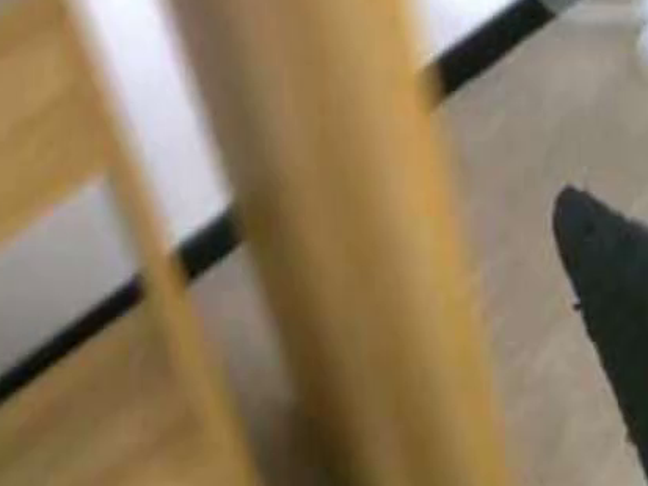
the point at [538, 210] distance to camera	99 cm
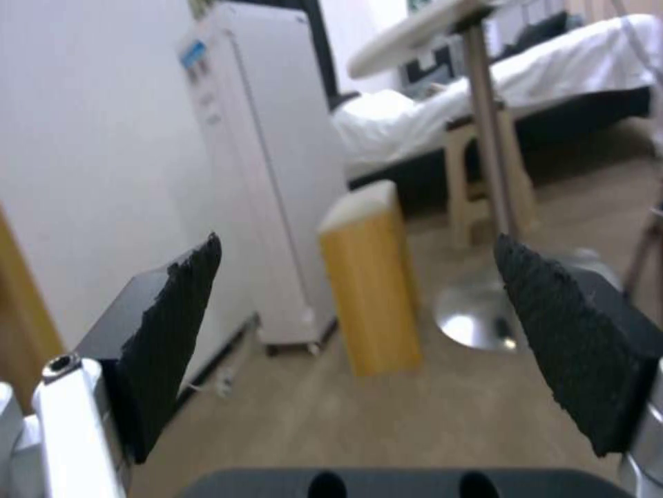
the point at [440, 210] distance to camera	229 cm
